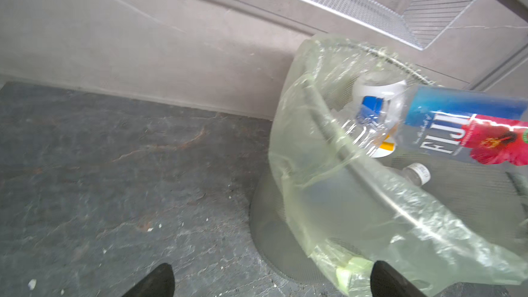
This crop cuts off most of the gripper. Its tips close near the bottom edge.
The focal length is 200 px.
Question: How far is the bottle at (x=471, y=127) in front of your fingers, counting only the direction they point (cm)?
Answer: The approach-axis offset between the TCP and the bottle at (x=471, y=127) is 13.3 cm.

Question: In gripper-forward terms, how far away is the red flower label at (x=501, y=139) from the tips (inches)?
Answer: The forward offset of the red flower label at (x=501, y=139) from the gripper's fingertips along the gripper's axis is 4.7 in.

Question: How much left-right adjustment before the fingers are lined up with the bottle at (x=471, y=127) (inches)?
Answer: The side offset from the fingertips to the bottle at (x=471, y=127) works out to 7.8 in right.

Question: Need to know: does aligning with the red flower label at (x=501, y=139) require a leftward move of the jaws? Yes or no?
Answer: no

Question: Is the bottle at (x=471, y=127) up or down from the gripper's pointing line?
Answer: In the gripper's own frame, the vertical direction toward the bottle at (x=471, y=127) is up.

